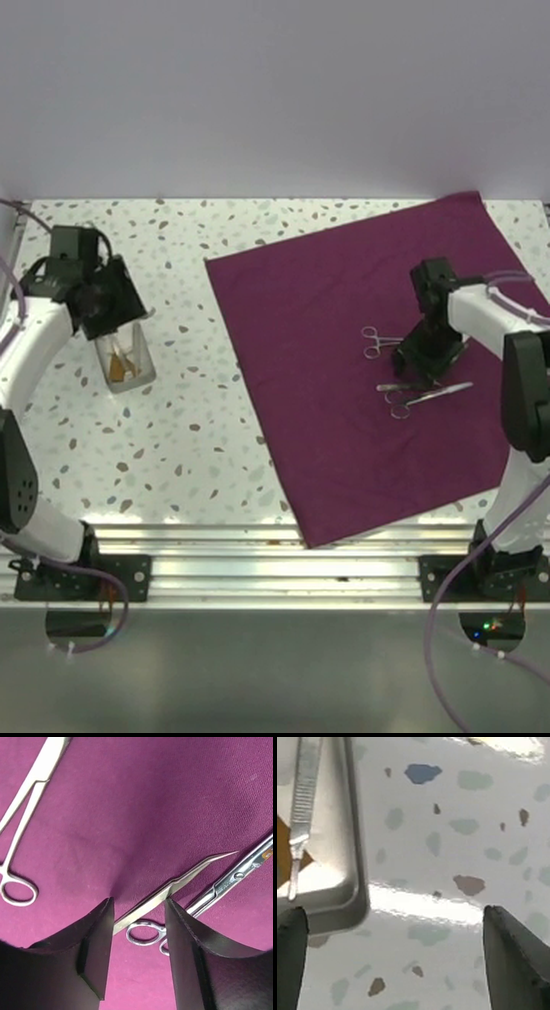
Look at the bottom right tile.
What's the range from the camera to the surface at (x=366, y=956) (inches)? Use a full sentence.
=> Measured from the camera, the surface at (x=366, y=956) is 11.6 in away.
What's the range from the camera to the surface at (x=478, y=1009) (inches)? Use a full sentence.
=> Measured from the camera, the surface at (x=478, y=1009) is 13.0 in away.
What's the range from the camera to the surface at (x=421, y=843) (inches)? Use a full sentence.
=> Measured from the camera, the surface at (x=421, y=843) is 11.1 in away.
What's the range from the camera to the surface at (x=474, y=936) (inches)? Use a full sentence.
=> Measured from the camera, the surface at (x=474, y=936) is 12.3 in away.
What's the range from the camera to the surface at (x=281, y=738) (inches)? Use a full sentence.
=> Measured from the camera, the surface at (x=281, y=738) is 9.3 in away.
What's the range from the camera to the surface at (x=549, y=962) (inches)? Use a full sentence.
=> Measured from the camera, the surface at (x=549, y=962) is 4.0 in away.
